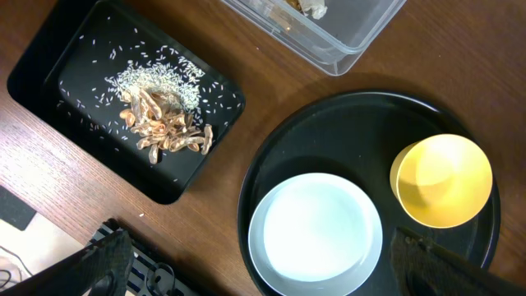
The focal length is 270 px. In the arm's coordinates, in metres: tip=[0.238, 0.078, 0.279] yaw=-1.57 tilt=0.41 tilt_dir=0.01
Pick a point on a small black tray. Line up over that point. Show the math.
Small black tray: pixel (342, 138)
Where the gripper would land: (264, 162)
Error right in the picture ≈ 0.111 m
Error up in the picture ≈ 0.035 m
Picture right, in the arm's axes = (cos(yaw), sin(yaw)) = (cos(-1.57), sin(-1.57)) = (0.001, -1.000)
Picture up, in the arm's axes = (-sin(yaw), cos(yaw)) = (1.000, 0.001)
Move = error right × picture right + error up × picture up = 0.111 × (0.001, -1.000) + 0.035 × (1.000, 0.001) = (0.035, -0.111) m
Goal = tip + move = (0.238, 0.078) + (0.035, -0.111) = (0.273, -0.033) m
Length of the move = √(0.035² + (-0.111)²) = 0.116 m
Lined up already (within 0.02 m)? 0.116 ≥ 0.02, so no
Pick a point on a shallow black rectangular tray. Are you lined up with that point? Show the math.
Shallow black rectangular tray: pixel (57, 75)
Where the gripper would land: (264, 162)
Error right in the picture ≈ -0.298 m
Error up in the picture ≈ 0.124 m
Picture right, in the arm's axes = (cos(yaw), sin(yaw)) = (cos(-1.57), sin(-1.57)) = (0.001, -1.000)
Picture up, in the arm's axes = (-sin(yaw), cos(yaw)) = (1.000, 0.001)
Move = error right × picture right + error up × picture up = -0.298 × (0.001, -1.000) + 0.124 × (1.000, 0.001) = (0.124, 0.298) m
Goal = tip + move = (0.238, 0.078) + (0.124, 0.298) = (0.362, 0.376) m
Length of the move = √(0.124² + 0.298²) = 0.323 m
Lined up (within 0.02 m)? 0.323 ≥ 0.02, so no
